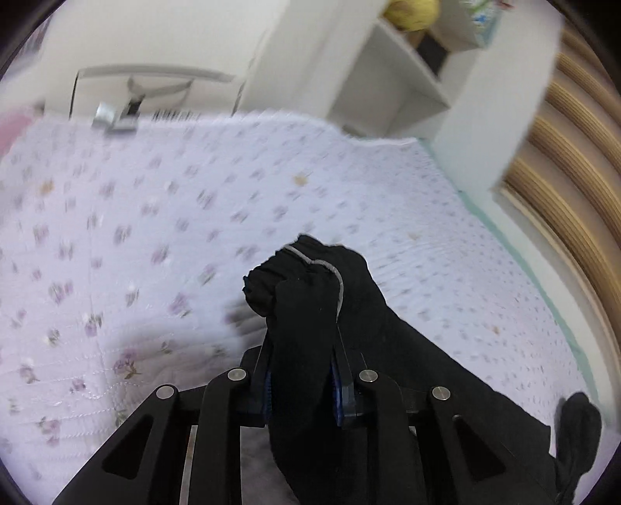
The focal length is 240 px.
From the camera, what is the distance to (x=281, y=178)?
305 mm

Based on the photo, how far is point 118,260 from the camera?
14.2 centimetres

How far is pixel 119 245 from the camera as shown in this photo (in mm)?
149

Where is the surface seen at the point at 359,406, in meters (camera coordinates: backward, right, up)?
(-0.067, 0.017, -0.046)

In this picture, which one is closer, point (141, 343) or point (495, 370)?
point (141, 343)

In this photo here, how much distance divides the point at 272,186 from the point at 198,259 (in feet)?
0.489

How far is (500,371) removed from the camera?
0.732ft

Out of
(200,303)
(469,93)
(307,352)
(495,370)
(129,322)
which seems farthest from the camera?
(469,93)

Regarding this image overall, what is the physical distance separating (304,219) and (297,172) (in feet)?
0.326

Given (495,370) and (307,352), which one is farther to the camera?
(495,370)

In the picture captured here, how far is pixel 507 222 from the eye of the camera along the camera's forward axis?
0.592 metres

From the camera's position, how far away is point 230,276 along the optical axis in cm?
18.2

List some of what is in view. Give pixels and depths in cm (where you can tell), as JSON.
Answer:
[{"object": "black sleeve cuff", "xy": [306, 284]}, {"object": "floral bedspread", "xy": [135, 218], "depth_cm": 17.1}]

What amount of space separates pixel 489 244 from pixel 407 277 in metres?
0.460

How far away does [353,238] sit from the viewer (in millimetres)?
285

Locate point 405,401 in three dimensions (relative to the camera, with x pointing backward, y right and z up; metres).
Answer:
(-0.065, 0.033, -0.045)

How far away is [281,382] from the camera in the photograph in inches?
3.50

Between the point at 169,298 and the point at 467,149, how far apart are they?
0.948 m
